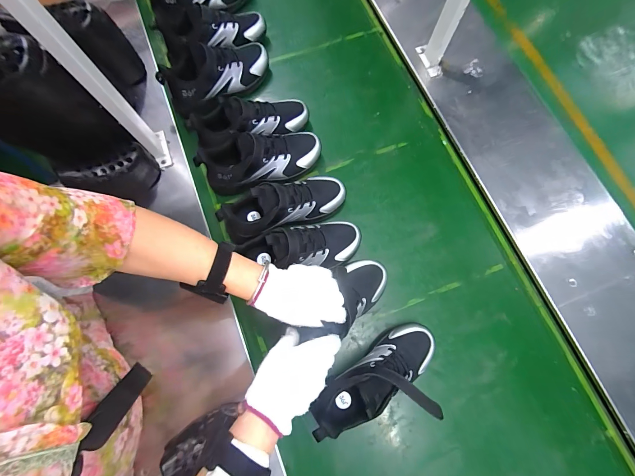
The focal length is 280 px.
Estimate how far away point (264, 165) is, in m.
0.541
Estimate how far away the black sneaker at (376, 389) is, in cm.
46.1
